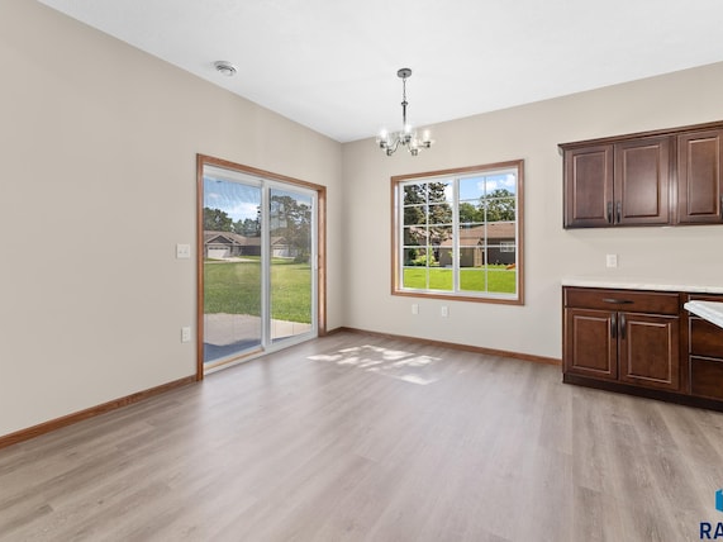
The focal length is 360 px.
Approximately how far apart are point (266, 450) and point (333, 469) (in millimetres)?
480

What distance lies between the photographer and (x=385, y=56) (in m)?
3.12

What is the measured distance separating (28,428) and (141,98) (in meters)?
2.63

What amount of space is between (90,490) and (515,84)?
465 centimetres

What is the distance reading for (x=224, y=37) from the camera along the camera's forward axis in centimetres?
282

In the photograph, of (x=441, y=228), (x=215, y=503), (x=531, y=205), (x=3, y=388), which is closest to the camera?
(x=215, y=503)

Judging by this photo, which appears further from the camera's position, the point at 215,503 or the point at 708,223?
the point at 708,223

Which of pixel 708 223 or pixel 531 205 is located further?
pixel 531 205

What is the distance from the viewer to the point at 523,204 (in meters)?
4.20

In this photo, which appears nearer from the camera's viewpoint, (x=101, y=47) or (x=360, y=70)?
(x=101, y=47)

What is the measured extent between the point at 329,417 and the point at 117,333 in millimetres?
1842

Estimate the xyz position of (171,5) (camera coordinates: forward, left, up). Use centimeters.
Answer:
(245, 132, 184)

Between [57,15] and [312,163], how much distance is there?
2.91 m

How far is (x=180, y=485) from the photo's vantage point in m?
1.89

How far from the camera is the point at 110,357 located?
2.80 m

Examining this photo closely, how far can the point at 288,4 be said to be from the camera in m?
2.46

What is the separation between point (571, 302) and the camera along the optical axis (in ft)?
11.3

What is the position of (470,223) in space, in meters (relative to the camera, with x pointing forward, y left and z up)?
(4.65, -1.39, 0.61)

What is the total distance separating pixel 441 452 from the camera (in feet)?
7.42

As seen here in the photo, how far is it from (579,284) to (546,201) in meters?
1.12

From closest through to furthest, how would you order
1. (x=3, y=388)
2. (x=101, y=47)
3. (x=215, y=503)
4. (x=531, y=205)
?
1. (x=215, y=503)
2. (x=3, y=388)
3. (x=101, y=47)
4. (x=531, y=205)

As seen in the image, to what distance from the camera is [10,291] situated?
228cm

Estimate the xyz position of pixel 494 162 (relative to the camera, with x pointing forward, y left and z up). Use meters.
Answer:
(4.36, -1.59, 1.30)
